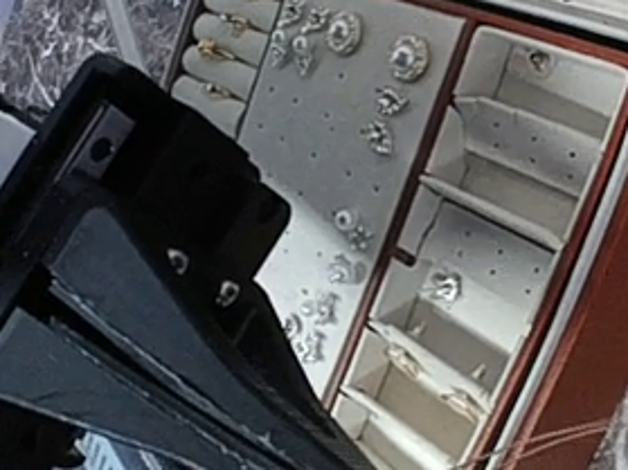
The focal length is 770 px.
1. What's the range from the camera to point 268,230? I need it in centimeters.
20.2
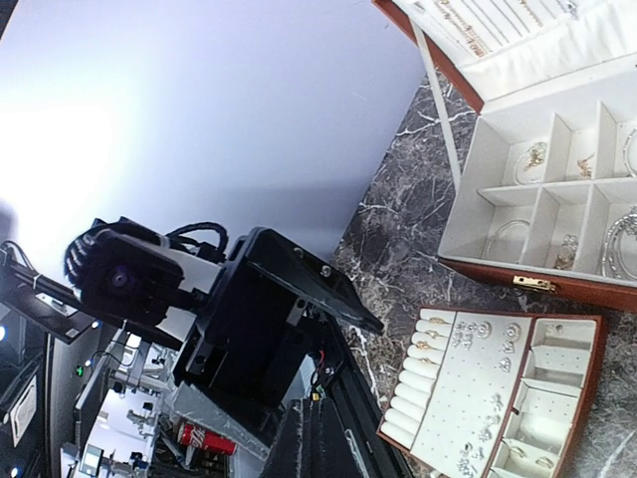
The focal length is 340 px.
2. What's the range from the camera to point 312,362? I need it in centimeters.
57.5
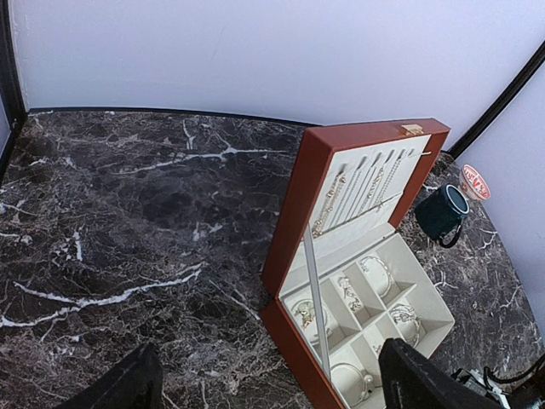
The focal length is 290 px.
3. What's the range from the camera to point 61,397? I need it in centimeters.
19.5
